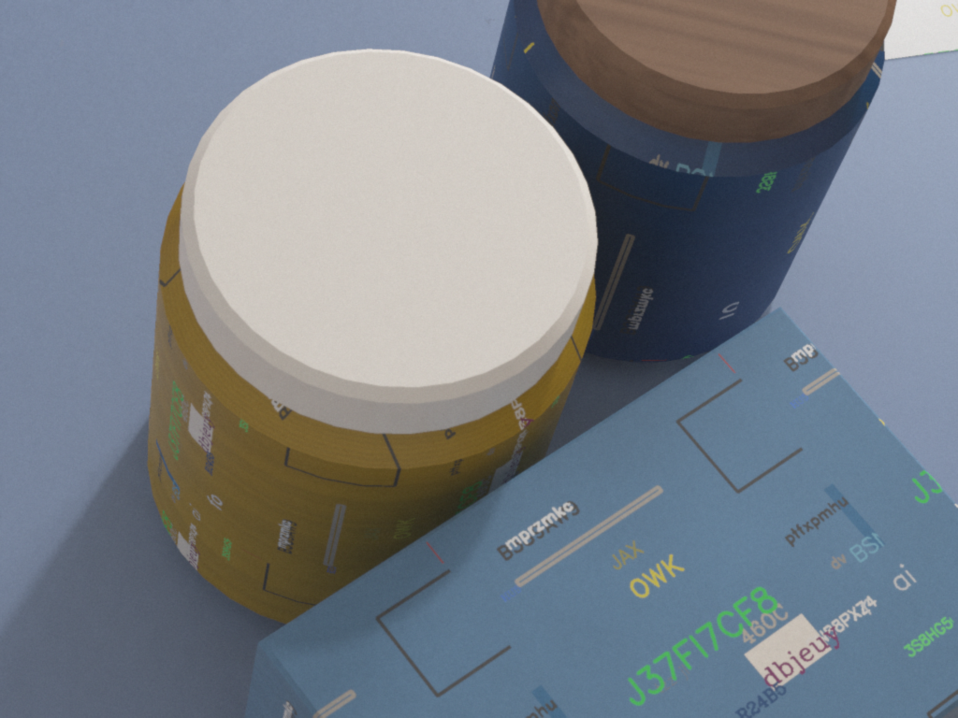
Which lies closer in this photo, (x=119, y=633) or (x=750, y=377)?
(x=750, y=377)

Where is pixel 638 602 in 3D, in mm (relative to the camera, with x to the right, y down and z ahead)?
(27, 42, 417)

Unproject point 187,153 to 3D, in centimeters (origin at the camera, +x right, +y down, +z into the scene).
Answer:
(-6.4, -4.5, 53.8)

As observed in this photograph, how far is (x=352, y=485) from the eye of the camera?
425 mm

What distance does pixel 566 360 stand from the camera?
432mm

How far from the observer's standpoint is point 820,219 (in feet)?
1.82

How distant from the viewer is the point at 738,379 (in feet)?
1.45

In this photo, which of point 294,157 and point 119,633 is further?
point 119,633

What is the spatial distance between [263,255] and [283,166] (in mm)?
18

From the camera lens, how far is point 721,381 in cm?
44.1

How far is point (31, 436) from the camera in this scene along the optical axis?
49.9cm

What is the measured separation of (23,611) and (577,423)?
12.2cm

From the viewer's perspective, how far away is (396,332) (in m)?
0.41

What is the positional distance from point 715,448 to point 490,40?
163 millimetres

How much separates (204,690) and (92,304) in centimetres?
9.0

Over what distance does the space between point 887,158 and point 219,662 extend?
0.652 ft

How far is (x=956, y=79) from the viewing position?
1.902 feet

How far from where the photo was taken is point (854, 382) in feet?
1.75

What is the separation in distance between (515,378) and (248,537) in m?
0.07

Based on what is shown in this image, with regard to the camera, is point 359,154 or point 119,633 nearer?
point 359,154

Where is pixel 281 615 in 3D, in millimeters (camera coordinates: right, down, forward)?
(-39, 50, 478)
